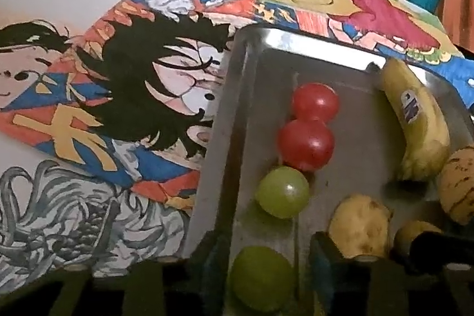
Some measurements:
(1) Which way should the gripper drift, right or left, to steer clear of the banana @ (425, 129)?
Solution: left
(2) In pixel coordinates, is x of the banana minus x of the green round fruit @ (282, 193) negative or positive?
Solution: positive
